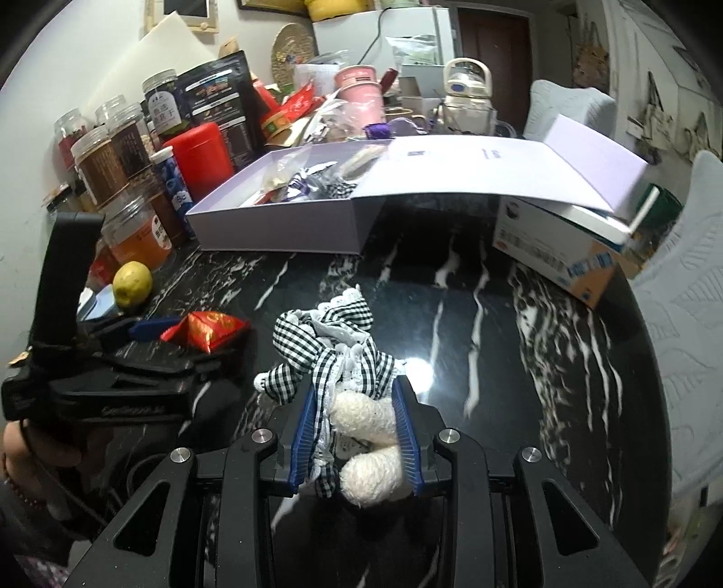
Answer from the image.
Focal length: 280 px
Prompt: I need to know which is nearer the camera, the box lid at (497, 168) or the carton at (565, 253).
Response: the carton

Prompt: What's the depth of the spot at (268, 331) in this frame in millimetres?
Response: approximately 213 mm

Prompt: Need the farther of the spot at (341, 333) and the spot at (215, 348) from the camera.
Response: the spot at (215, 348)

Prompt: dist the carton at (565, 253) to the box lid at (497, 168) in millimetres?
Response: approximately 100 mm

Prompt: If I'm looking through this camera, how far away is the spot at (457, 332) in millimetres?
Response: approximately 186 mm

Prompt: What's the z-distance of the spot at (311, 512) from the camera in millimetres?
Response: approximately 119 mm

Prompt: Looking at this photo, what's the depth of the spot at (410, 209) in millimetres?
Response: approximately 312 mm

